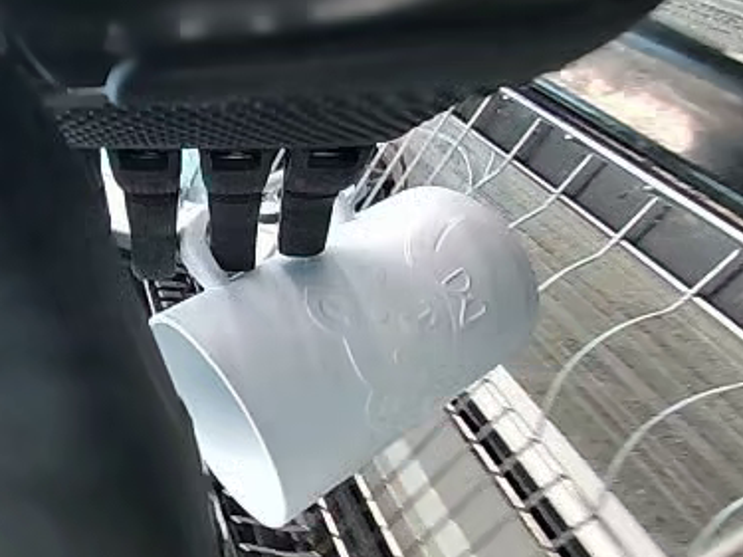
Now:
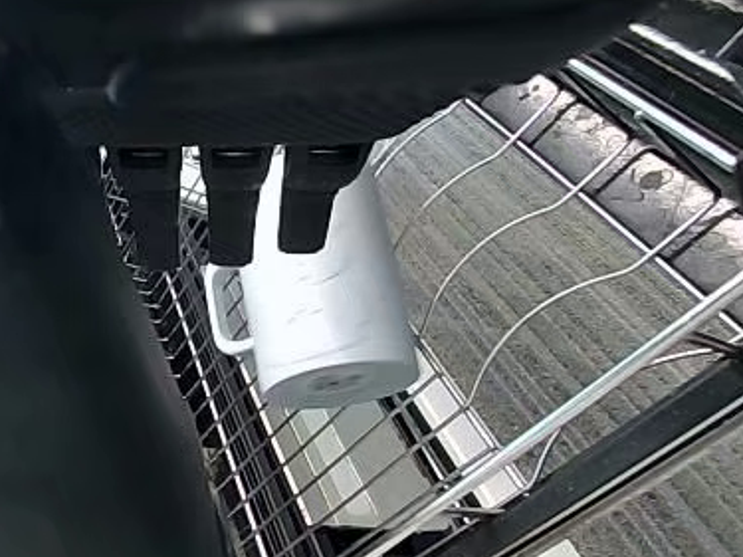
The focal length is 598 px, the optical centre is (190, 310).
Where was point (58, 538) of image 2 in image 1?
on the gripper
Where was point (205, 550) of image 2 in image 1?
on the gripper
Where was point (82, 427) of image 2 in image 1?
on the gripper
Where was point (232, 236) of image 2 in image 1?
on the gripper
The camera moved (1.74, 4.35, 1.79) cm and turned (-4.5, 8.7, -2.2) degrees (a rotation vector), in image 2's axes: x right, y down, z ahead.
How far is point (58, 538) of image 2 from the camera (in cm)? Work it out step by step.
In image 1: it moves with the camera, so can't triangulate
Depth ~ 5.2 cm
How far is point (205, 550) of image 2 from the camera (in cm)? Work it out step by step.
In image 1: it moves with the camera, so can't triangulate
Depth ~ 6.1 cm
